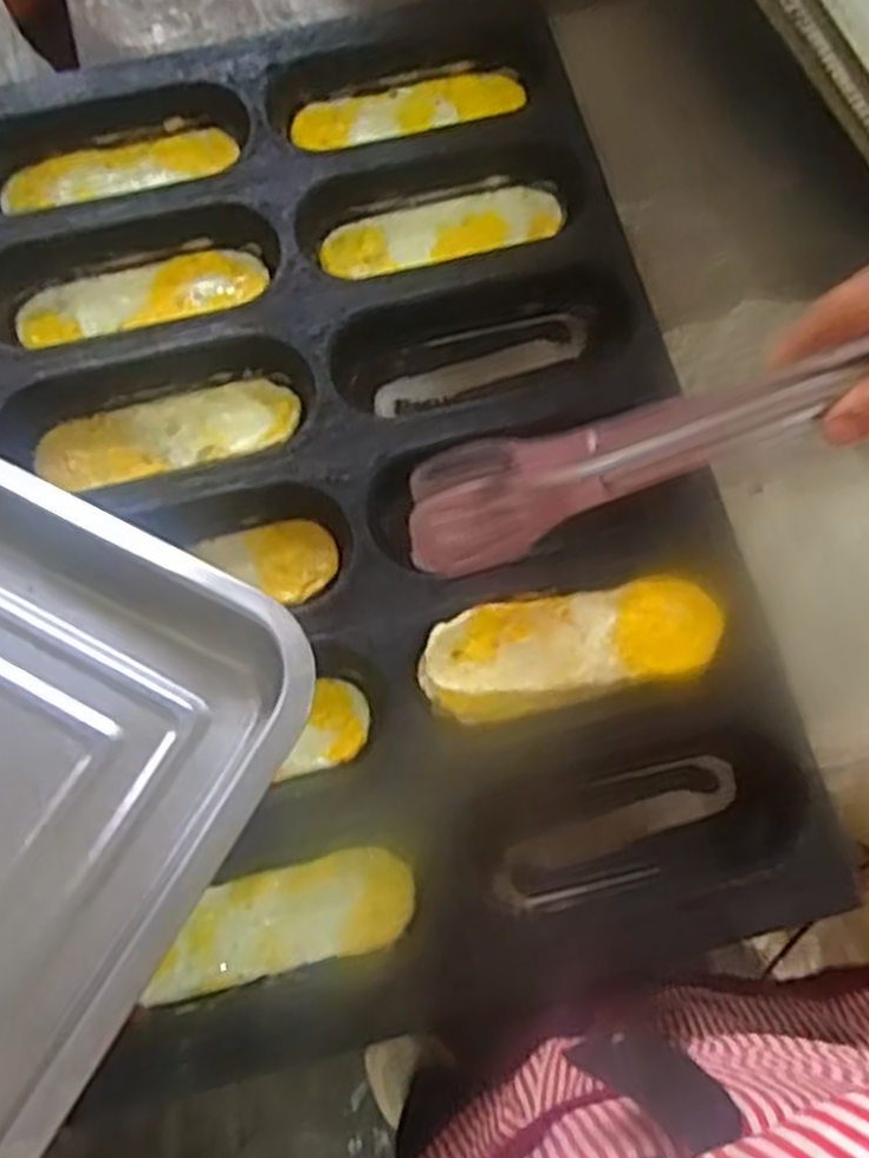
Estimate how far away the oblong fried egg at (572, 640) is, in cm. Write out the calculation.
Edges: (416, 676), (725, 621)
True size ≈ 17.2 cm
Size in pixels = √((725 − 416)² + (676 − 621)²) = 314 px
Focal length ≈ 930 px
Depth = focal length × true size / size in pixels = 930 × 17.2 / 314 = 50.9 cm
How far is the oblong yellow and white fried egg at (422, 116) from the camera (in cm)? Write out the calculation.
Edges: (288, 138), (522, 83)
True size ≈ 16.2 cm
Size in pixels = √((522 − 288)² + (138 − 83)²) = 240 px
Depth = focal length × true size / size in pixels = 930 × 16.2 / 240 = 62.8 cm
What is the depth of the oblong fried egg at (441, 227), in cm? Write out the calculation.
Edges: (318, 258), (561, 205)
True size ≈ 16.1 cm
Size in pixels = √((561 − 318)² + (258 − 205)²) = 249 px
Depth = focal length × true size / size in pixels = 930 × 16.1 / 249 = 60.1 cm
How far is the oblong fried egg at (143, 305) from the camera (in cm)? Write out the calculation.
Edges: (15, 324), (269, 270)
True size ≈ 16.5 cm
Size in pixels = √((269 − 15)² + (324 − 270)²) = 260 px
Depth = focal length × true size / size in pixels = 930 × 16.5 / 260 = 59.0 cm
